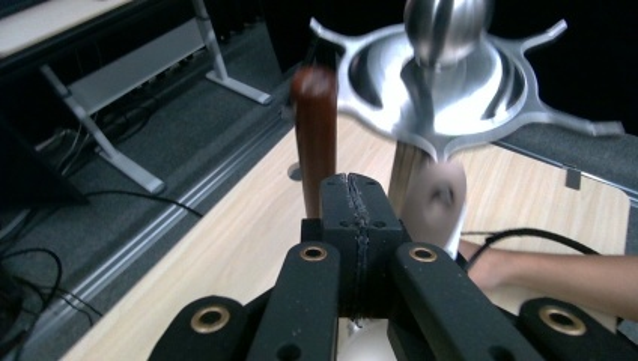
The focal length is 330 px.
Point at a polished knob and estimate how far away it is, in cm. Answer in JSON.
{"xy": [446, 23], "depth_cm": 11.3}
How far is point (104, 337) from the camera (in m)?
0.460
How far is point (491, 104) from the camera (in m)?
0.137
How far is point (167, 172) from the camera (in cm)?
157.6
